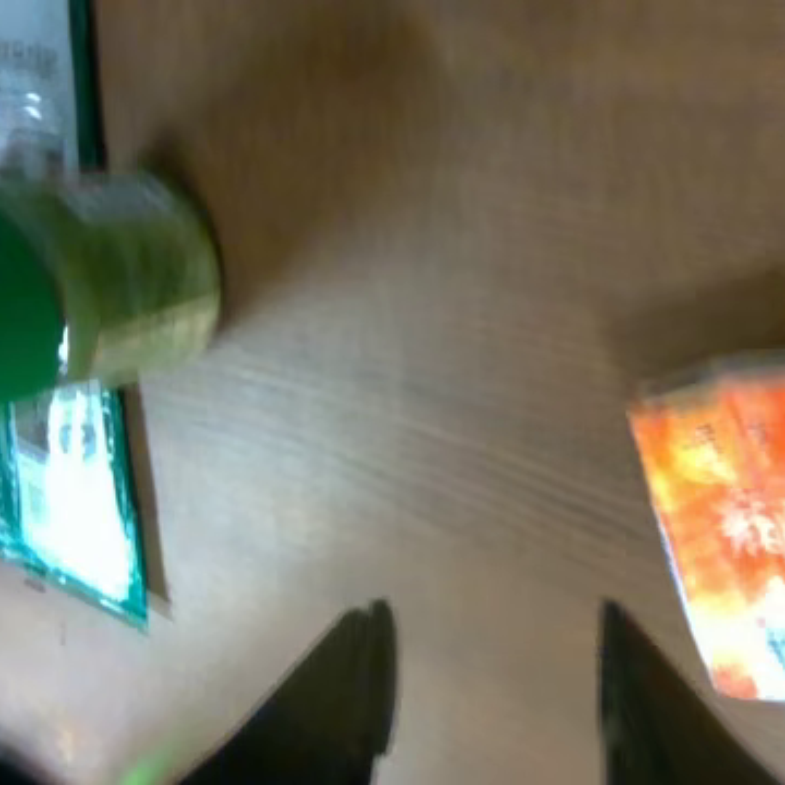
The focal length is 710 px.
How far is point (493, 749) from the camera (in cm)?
24.8
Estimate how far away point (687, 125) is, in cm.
15.8
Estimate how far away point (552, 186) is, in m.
0.18
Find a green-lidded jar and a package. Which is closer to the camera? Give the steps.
Green-lidded jar: pixel (22, 286), depth: about 17.9 cm
Package: pixel (759, 435), depth: about 14.6 cm
Compare the depths: 14.6 < 17.9
Closer to the camera: package
